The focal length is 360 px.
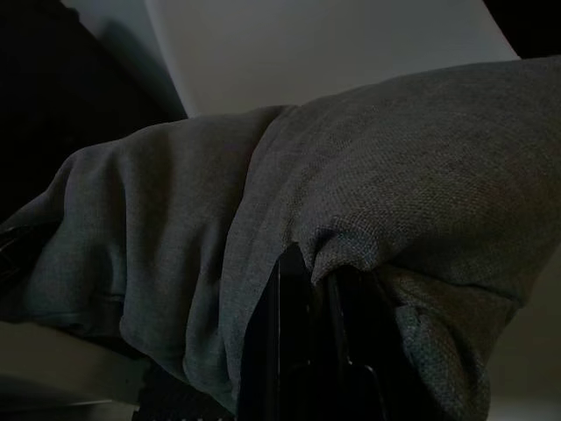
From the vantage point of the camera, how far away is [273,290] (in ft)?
0.267

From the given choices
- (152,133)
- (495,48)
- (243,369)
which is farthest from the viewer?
(495,48)

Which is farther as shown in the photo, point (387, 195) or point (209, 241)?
point (209, 241)

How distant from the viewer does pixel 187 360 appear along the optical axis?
142 mm

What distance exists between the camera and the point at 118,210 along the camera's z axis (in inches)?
6.47

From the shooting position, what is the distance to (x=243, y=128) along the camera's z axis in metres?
0.186

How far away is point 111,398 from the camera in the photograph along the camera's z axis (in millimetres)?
873

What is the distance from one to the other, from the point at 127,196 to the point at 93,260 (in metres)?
0.034

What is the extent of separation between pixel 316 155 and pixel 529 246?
7.2 cm

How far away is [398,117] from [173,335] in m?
0.122

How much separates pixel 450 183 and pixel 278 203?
5.9cm

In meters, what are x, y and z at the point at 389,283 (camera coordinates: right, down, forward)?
(0.027, 0.019, 0.087)

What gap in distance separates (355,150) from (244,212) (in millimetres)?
52

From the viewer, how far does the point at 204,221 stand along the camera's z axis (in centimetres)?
15.1

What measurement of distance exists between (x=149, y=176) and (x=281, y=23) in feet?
1.047

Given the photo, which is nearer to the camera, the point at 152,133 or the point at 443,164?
the point at 443,164

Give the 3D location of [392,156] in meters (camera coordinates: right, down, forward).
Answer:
(0.030, -0.013, 0.096)

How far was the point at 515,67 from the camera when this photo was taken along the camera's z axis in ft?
0.416

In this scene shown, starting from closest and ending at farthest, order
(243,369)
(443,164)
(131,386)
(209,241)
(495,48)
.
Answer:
(243,369) → (443,164) → (209,241) → (495,48) → (131,386)

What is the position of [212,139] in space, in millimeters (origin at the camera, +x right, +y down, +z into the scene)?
(-35, -34, 180)

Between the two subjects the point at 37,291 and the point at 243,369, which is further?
the point at 37,291

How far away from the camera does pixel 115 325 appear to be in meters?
0.166

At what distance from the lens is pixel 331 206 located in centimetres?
9.0
